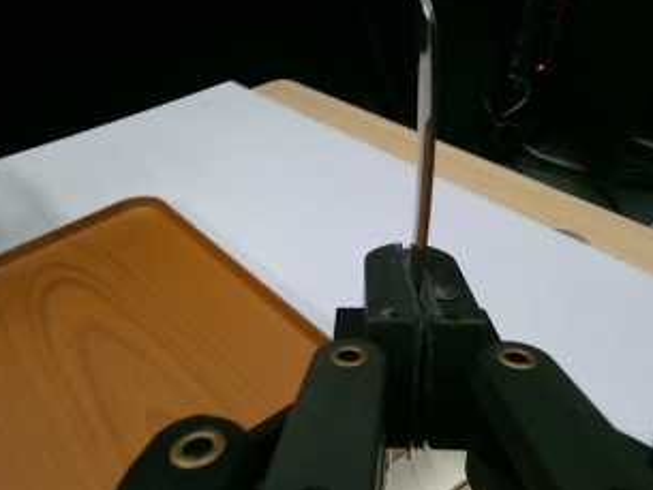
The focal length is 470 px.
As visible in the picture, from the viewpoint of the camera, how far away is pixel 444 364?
76 mm

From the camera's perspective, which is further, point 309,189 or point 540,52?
point 540,52

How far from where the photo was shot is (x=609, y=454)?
4.9 cm

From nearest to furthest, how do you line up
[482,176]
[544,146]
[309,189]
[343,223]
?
[343,223], [309,189], [482,176], [544,146]

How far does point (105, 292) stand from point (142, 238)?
0.069 meters

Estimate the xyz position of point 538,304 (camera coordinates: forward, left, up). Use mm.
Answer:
(358, -169, -48)

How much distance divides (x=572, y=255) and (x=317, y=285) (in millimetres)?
226

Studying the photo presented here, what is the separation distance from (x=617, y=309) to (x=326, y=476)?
0.377 m

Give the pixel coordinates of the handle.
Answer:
[424,118]

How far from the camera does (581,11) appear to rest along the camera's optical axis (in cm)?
144.9

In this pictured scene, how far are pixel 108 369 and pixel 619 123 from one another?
157.7cm

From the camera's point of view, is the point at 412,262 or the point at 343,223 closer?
the point at 412,262

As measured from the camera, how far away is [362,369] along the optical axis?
68mm

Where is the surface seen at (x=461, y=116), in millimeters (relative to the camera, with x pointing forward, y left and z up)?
(1559, -462, 439)

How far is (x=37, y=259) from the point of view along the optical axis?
438mm

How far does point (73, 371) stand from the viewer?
342 mm

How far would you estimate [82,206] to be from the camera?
505mm

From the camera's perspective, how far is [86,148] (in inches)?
23.82
